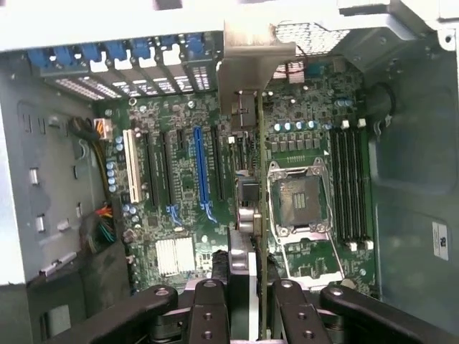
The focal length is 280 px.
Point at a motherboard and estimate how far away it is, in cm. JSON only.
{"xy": [177, 159], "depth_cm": 34.3}
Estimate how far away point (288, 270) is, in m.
0.350
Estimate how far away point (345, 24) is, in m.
0.207
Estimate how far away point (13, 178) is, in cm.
20.3
